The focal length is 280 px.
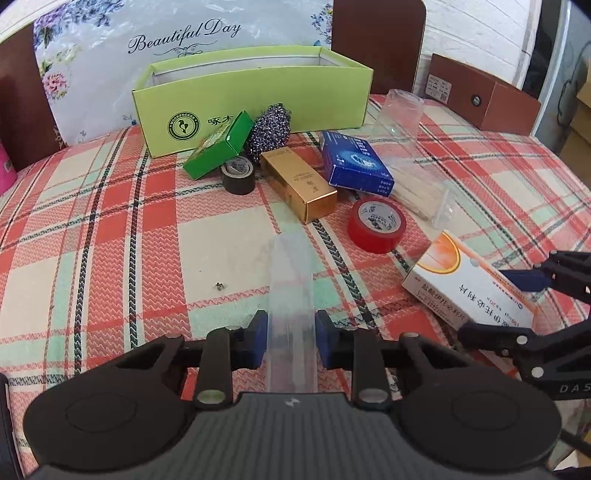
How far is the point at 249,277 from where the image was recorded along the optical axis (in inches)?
7.40

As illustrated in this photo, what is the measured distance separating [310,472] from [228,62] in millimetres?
454

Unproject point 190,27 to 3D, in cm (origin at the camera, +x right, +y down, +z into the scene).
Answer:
(-14.6, -32.2, 28.0)

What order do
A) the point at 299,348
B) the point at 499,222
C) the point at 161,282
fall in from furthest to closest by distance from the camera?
1. the point at 499,222
2. the point at 161,282
3. the point at 299,348

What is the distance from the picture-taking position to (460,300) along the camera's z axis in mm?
157

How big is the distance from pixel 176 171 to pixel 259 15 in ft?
0.928

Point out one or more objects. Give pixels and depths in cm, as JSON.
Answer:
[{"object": "brown box", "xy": [480, 100], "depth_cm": 37.0}, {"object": "blue box", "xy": [355, 163], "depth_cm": 22.3}, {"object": "metal scrubber", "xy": [270, 129], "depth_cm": 25.7}, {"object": "open lime green box", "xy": [251, 96], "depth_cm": 26.0}, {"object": "gold box", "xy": [299, 181], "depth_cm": 22.0}, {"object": "plaid tablecloth", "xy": [111, 222], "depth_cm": 21.5}]

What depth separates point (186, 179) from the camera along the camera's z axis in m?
0.254

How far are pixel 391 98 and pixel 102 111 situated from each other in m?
0.422

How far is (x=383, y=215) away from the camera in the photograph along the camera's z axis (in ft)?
0.691

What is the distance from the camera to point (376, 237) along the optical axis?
19.7 cm

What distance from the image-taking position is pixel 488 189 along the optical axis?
0.948 ft

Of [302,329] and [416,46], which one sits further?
[416,46]

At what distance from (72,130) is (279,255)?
1.408 ft

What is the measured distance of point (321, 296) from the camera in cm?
18.0

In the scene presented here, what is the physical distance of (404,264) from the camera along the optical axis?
20.1 cm

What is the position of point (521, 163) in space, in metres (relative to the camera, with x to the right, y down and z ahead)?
(0.428, -0.161, 0.360)
